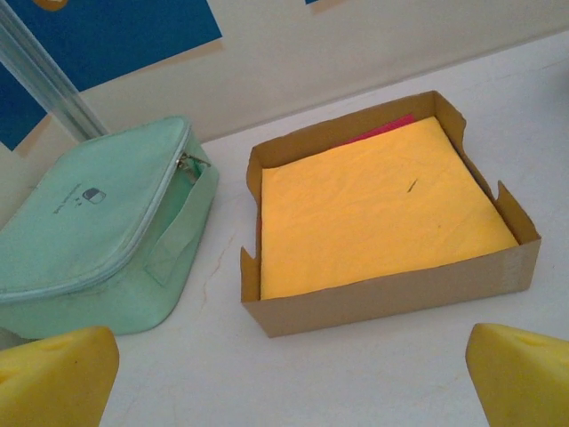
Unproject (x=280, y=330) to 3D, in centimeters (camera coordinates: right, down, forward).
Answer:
(-0.4, 9.6, 28.4)

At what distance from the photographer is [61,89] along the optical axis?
529 millimetres

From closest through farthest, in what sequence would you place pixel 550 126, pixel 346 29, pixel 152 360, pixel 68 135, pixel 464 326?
pixel 464 326, pixel 152 360, pixel 550 126, pixel 346 29, pixel 68 135

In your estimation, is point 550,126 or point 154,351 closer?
point 154,351

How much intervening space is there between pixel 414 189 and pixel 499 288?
11.3 cm

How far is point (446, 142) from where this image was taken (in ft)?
1.13

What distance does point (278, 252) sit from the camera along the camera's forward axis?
0.33 metres

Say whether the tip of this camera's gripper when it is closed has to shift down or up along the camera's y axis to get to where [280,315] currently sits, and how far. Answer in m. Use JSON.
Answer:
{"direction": "down", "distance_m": 0.043}

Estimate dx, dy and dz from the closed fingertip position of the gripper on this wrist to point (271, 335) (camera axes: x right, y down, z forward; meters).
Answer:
(-0.013, 0.067, 0.198)

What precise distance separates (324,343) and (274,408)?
60mm

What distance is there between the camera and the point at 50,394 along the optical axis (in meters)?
0.07

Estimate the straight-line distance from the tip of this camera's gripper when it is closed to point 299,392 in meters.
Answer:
0.19

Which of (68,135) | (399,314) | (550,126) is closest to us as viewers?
(399,314)

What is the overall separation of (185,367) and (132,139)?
29.3cm

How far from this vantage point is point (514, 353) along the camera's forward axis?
0.07 m

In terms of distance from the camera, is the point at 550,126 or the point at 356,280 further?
the point at 550,126

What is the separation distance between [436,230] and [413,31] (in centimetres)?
34.4

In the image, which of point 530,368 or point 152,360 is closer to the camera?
point 530,368

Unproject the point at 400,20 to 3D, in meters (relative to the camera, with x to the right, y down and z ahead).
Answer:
(0.159, -0.266, 0.478)

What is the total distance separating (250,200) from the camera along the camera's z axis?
42.9cm

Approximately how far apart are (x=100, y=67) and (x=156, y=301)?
0.39m

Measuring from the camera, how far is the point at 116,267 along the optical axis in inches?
11.53

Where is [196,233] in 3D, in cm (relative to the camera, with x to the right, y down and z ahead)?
(-10.0, 2.3, 39.6)

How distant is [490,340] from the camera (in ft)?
0.27

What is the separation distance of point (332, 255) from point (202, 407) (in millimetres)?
161

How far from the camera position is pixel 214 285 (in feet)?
1.17

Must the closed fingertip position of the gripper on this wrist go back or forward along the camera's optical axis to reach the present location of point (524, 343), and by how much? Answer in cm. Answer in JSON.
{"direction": "back", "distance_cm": 1.7}
